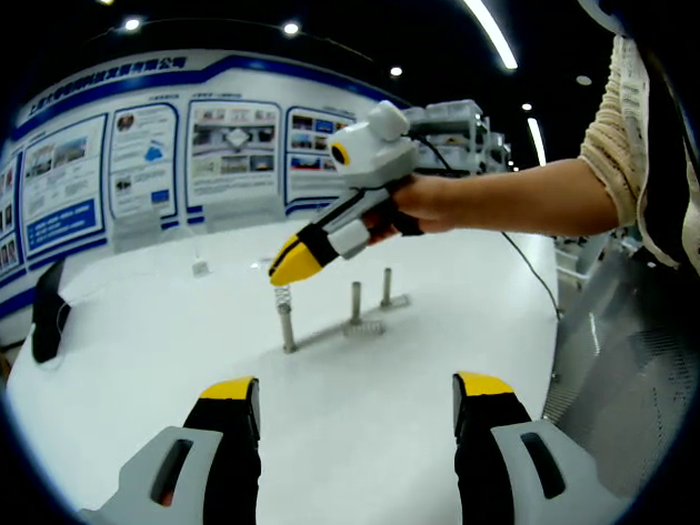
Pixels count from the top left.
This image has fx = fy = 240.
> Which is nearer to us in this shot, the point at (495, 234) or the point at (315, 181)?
point at (495, 234)
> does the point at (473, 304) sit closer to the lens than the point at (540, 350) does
nope
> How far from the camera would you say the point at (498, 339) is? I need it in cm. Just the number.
25.4
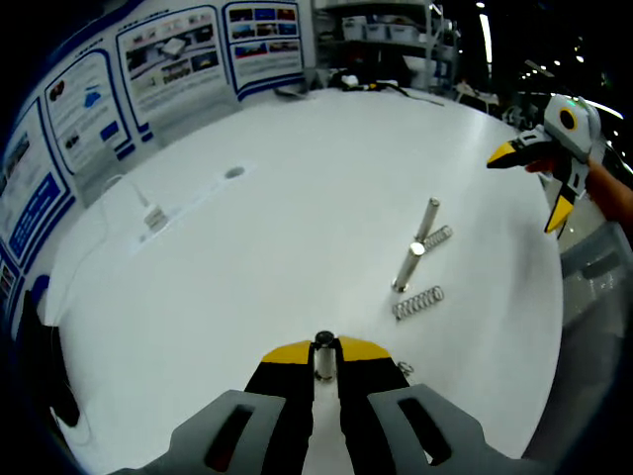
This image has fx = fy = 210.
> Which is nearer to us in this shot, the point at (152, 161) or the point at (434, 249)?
point at (434, 249)
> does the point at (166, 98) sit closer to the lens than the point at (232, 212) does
nope
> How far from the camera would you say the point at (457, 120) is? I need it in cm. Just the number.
62.0
